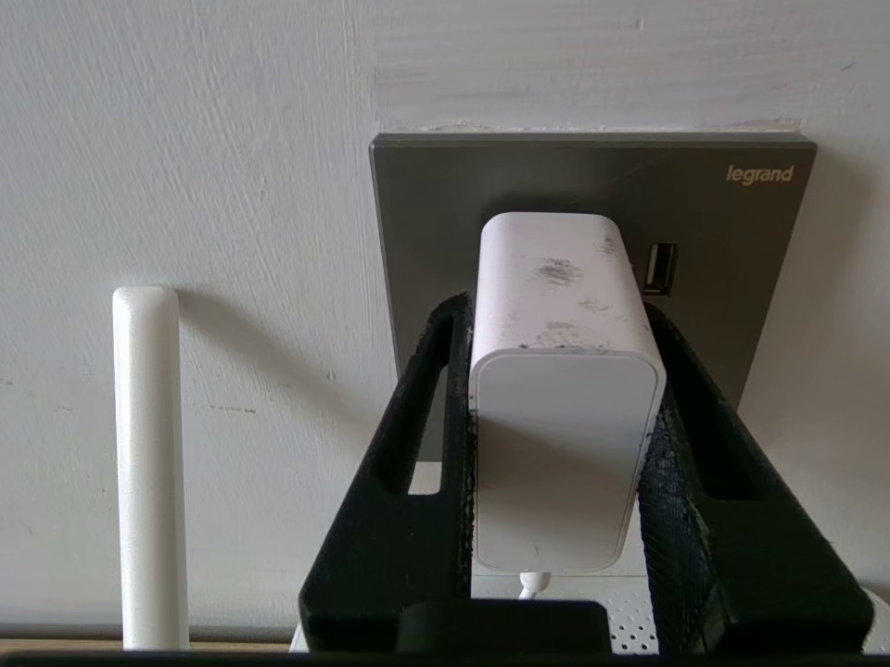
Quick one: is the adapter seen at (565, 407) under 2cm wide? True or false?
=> false
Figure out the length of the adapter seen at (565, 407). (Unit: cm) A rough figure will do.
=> 7cm
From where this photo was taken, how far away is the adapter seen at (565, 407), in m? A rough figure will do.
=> 0.10m
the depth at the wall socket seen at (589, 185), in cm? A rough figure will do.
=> 12cm
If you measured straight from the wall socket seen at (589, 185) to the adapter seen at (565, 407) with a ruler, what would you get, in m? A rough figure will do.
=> 0.05m
